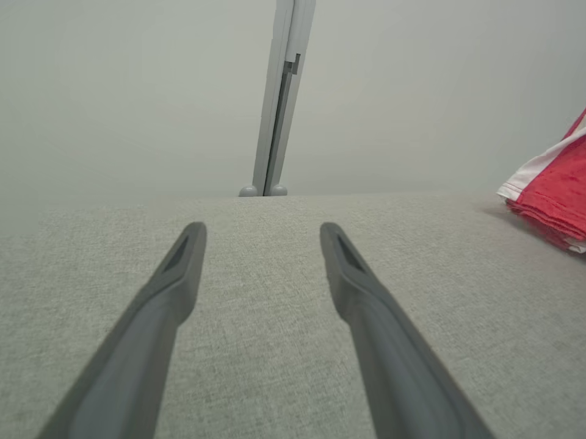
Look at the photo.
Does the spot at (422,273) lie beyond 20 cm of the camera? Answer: Yes
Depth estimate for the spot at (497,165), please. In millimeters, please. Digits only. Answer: 893
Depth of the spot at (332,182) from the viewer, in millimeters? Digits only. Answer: 718
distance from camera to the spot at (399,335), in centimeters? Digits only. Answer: 6.7
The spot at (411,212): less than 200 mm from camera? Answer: No
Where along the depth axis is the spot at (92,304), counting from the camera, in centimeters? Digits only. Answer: 16.4
